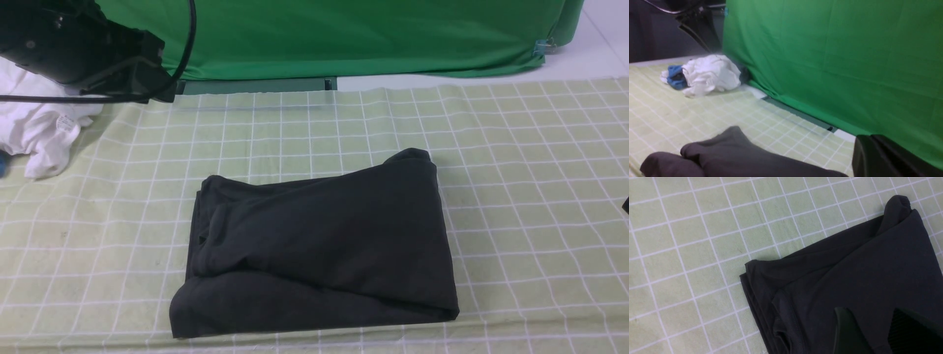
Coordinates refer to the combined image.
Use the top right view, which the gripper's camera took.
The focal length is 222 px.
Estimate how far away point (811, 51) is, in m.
0.757
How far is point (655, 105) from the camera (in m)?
0.666
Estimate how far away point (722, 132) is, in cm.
60.6
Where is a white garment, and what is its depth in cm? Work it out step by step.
Position in the image: (709, 75)
Edge pixels: (686, 80), (737, 68)
Apparent span = √((737 - 686)² + (80 - 68)²) = 52 px
True span ≈ 19.1 cm
Distance = focal length × true span / apparent span = 222 × 19.1 / 52 = 81.5 cm
